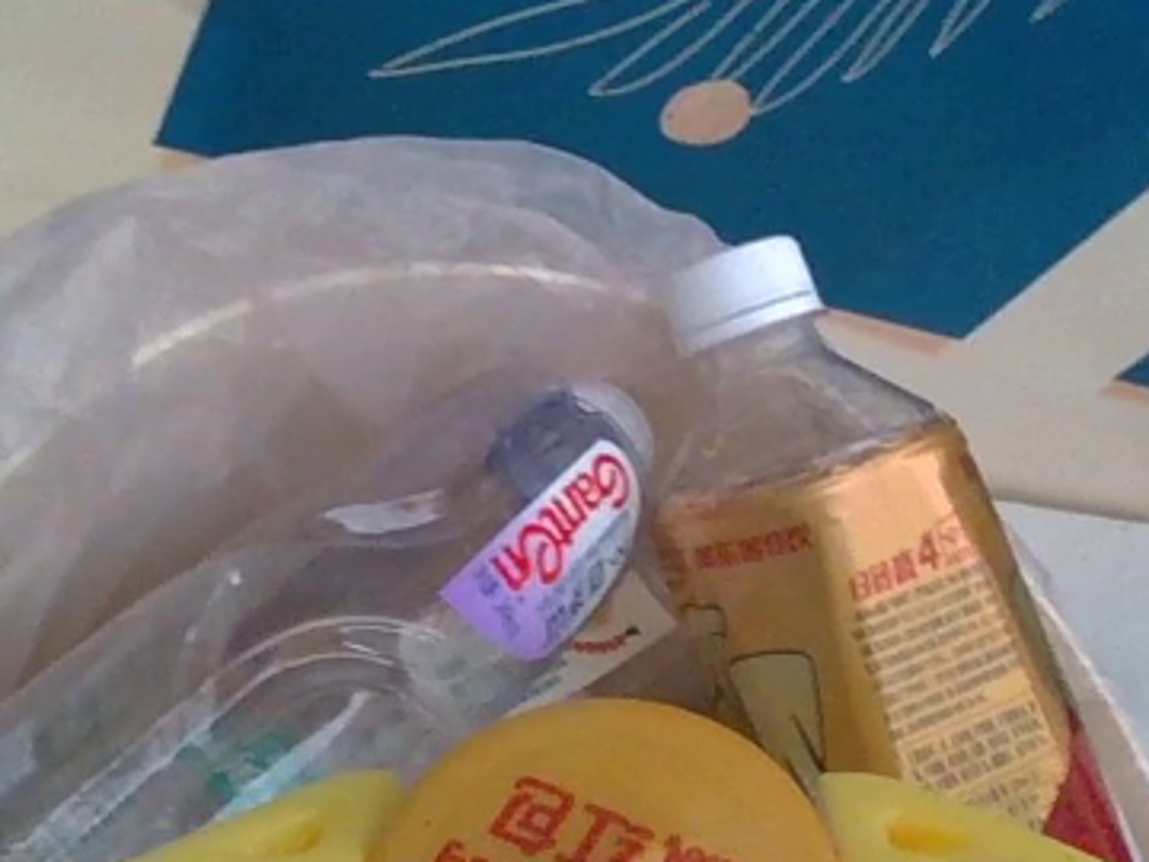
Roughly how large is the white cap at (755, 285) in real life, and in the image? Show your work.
True size ~ 2.9 cm
Edges: (670, 316), (806, 268)
Size in the image = sqrt((806 - 670)**2 + (316 - 268)**2) = 144 px
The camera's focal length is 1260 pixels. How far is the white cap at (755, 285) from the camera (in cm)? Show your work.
Depth = focal length * true size / size in the image = 1260 * 2.9 / 144 = 25.4 cm
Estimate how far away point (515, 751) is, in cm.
7.8
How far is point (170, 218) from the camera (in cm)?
20.7
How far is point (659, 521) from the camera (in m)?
0.25
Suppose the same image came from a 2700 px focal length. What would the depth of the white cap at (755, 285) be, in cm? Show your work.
Depth = focal length * true size / size in the image = 2700 * 2.9 / 144 = 54.4 cm
